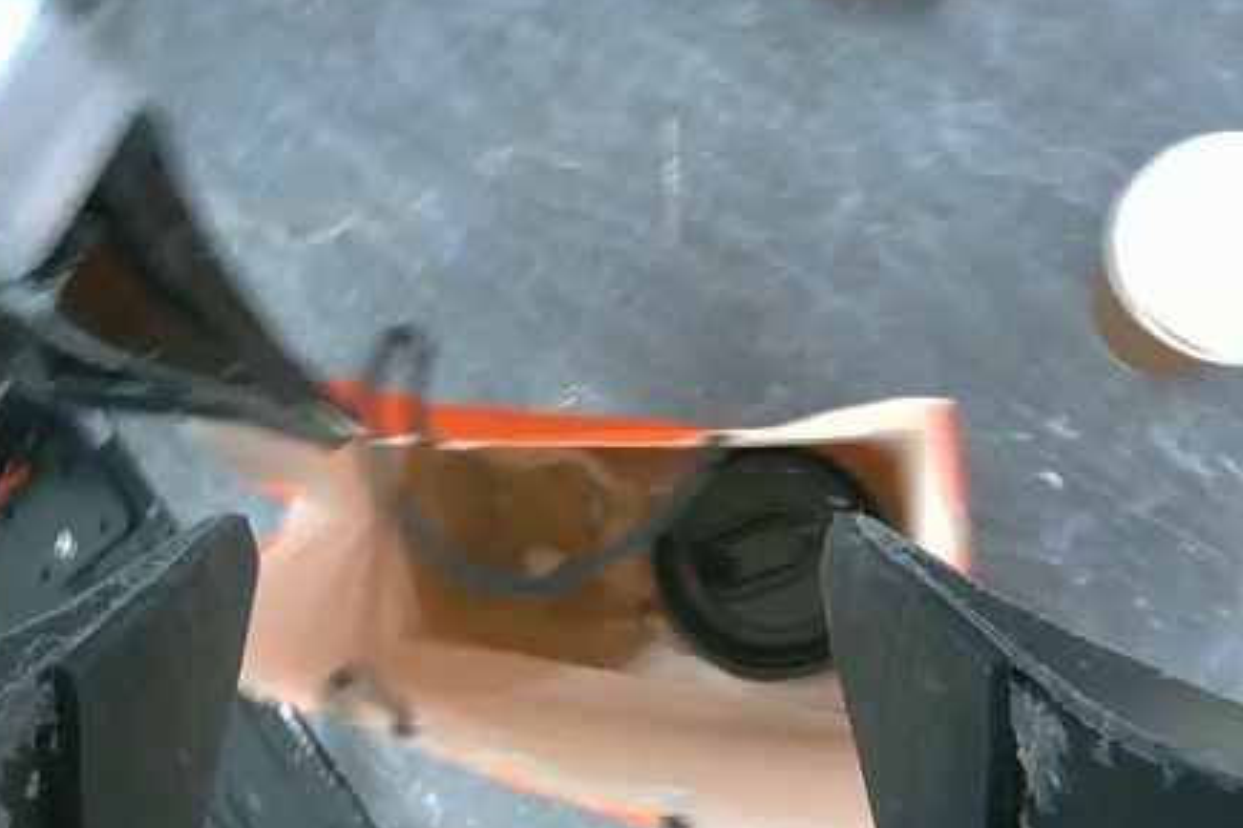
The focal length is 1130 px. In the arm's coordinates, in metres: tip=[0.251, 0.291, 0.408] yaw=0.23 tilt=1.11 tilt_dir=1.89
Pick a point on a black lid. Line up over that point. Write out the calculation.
Black lid: pixel (740, 560)
Going straight down, the gripper lands at: (682, 613)
Gap right in the image ≈ 0.022 m
Gap up in the image ≈ 0.019 m
Image right, in the arm's axes = (cos(yaw), sin(yaw)) = (cos(0.23), sin(0.23)) = (0.974, 0.228)
Image up, in the arm's axes = (-sin(yaw), cos(yaw)) = (-0.228, 0.974)
Move = gap right * image right + gap up * image up = 0.022 * (0.974, 0.228) + 0.019 * (-0.228, 0.974) = (0.017, 0.024) m
Target = tip + move = (0.251, 0.291) + (0.017, 0.024) = (0.268, 0.315) m
Distance to move = sqrt(0.017^2 + 0.024^2) = 0.029 m
Lined up before moving (within 0.02 m)? 0.029 >= 0.02, so no
